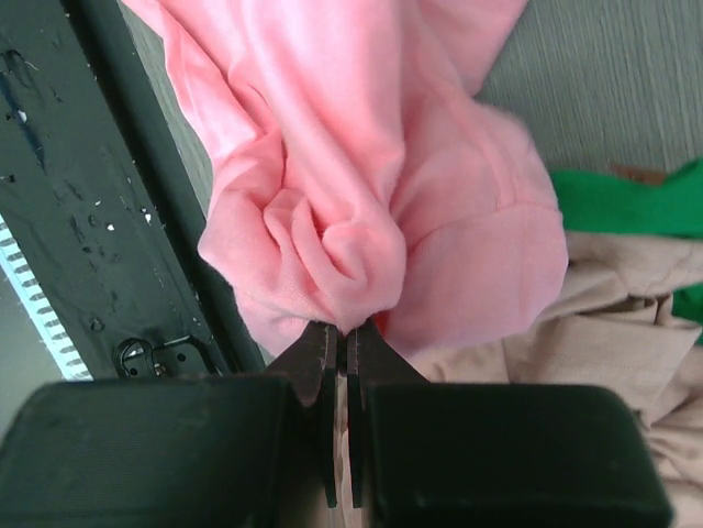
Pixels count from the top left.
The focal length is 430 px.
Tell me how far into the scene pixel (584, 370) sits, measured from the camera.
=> The depth is 7.2in.
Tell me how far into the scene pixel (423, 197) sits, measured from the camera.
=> The depth is 5.7in.
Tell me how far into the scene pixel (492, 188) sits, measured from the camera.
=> The depth is 5.6in.
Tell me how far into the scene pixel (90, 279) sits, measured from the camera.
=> The depth is 11.9in.
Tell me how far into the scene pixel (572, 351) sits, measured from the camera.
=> The depth is 7.1in.
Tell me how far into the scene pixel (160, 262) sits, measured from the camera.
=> The depth is 11.7in.
